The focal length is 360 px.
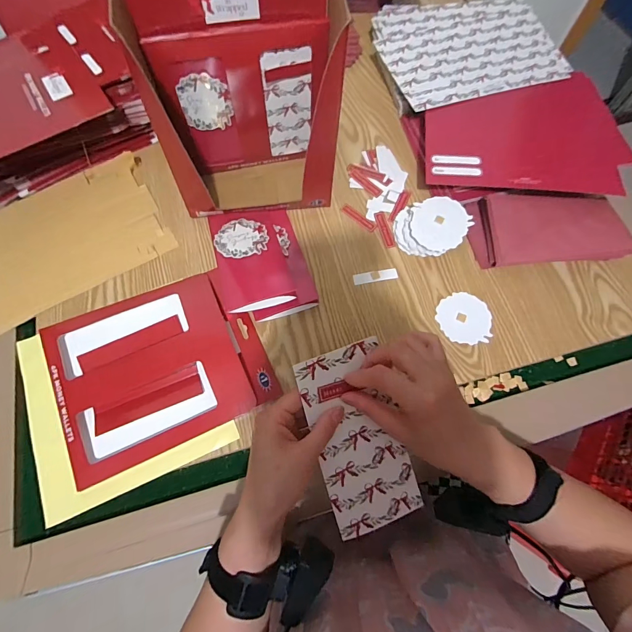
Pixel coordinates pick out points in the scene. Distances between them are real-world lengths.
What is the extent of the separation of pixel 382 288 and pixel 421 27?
445mm

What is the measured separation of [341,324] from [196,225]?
0.243 m

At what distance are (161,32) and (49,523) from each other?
1.615 ft

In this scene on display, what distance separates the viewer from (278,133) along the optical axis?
477 millimetres

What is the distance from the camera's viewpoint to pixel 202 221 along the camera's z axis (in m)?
0.492

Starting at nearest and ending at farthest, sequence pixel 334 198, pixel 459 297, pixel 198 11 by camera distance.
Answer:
1. pixel 198 11
2. pixel 459 297
3. pixel 334 198

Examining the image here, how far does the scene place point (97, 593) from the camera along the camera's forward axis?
34.16 inches

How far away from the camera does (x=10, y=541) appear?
0.347m

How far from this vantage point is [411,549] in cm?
39.4

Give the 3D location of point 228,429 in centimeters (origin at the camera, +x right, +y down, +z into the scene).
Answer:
(-9.7, 12.5, 39.4)

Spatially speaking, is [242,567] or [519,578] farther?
[519,578]

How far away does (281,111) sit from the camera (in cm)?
44.9

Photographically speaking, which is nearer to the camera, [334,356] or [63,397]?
[334,356]

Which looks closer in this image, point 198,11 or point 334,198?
point 198,11

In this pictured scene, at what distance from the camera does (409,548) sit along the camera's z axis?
15.59 inches

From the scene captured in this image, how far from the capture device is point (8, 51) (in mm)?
505

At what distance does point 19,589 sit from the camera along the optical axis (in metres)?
0.338

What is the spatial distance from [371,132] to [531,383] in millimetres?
425

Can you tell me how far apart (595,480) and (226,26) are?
2.782ft

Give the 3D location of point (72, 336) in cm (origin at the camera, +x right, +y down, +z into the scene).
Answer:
(-28.5, 2.4, 41.8)

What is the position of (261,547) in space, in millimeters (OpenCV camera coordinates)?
(-42, 179, 275)

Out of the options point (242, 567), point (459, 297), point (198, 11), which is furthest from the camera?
point (459, 297)

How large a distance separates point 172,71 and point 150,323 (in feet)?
0.913
